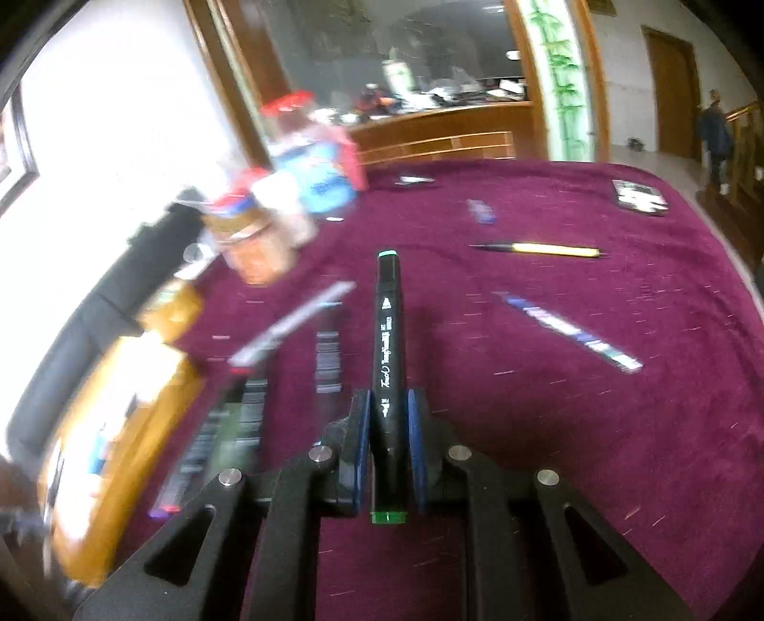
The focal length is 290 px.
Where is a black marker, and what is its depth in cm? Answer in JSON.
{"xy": [388, 434], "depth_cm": 10.4}
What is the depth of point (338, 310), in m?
0.287
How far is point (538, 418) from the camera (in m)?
0.157
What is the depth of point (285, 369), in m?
0.251
